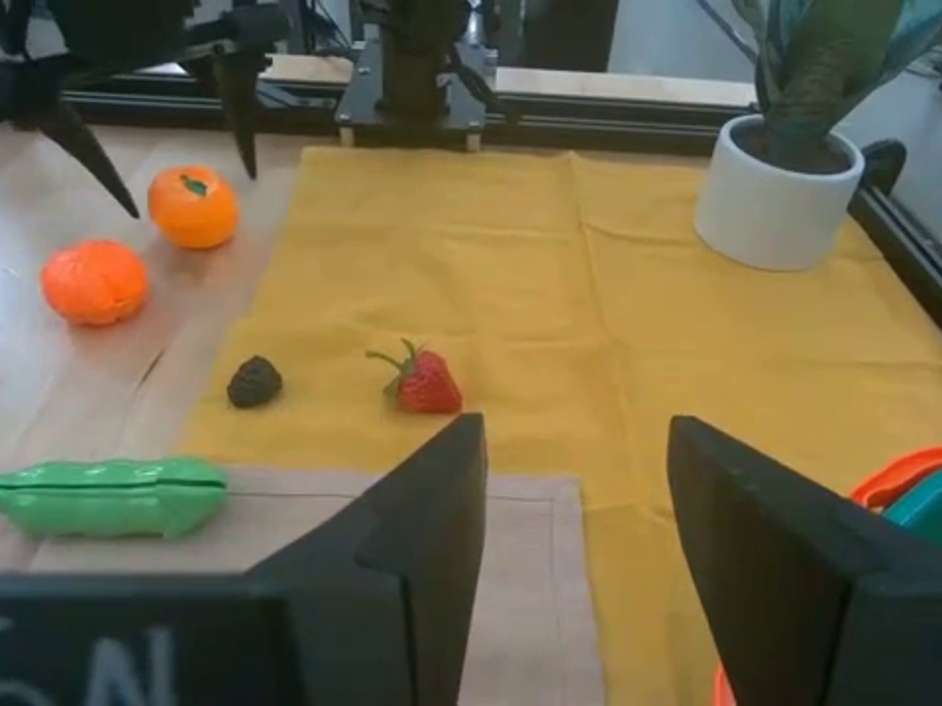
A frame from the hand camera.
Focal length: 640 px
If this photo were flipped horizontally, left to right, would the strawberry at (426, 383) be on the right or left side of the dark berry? left
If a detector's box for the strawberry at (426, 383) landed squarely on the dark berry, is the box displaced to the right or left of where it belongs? left
